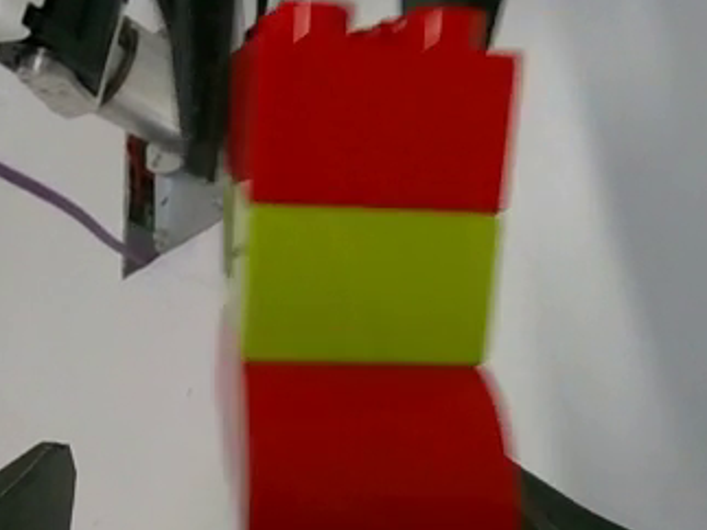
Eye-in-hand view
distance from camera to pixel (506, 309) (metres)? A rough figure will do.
0.41 metres
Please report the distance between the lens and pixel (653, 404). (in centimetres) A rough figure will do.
35 centimetres
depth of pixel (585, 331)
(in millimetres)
376 millimetres
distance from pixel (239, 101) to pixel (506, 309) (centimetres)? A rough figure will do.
30 centimetres
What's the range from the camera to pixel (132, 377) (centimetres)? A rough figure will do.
57 centimetres
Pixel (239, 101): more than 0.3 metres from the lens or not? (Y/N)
N
